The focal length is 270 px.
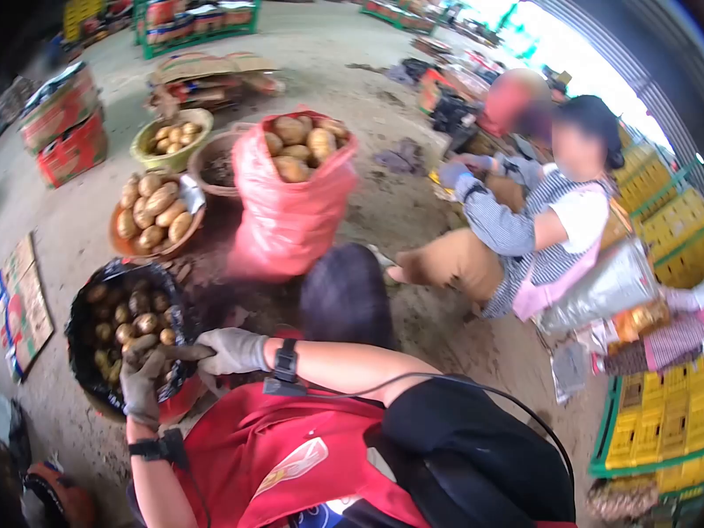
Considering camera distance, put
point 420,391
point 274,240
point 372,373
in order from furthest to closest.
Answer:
point 274,240 → point 372,373 → point 420,391

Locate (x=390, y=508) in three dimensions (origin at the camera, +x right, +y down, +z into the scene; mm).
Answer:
(28, 189, 144)

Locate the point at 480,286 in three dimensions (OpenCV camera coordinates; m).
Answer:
(0.362, 0.061, 0.702)

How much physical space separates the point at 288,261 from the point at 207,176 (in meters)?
0.532

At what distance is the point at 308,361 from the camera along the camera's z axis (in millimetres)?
392

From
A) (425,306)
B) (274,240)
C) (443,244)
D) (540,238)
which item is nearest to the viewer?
(540,238)

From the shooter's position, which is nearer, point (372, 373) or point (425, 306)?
point (372, 373)

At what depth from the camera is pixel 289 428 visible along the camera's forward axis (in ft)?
1.205

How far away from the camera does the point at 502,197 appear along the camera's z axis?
958 mm

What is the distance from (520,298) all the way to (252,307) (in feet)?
3.030

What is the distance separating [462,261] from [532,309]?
43.7cm

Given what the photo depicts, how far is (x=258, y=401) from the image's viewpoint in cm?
53.5

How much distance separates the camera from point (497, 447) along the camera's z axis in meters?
0.148

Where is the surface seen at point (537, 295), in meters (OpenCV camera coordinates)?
(0.605, 0.094, 0.729)

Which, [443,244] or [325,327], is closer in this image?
[325,327]

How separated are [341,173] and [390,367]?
1.385 feet

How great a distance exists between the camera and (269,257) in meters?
0.773

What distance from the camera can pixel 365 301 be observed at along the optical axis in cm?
50.0

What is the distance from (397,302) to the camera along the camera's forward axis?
1.016 meters

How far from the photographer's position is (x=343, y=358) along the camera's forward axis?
385 millimetres

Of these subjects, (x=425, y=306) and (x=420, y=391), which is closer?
(x=420, y=391)

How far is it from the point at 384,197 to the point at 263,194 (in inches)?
31.93

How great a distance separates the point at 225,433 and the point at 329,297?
37.6cm
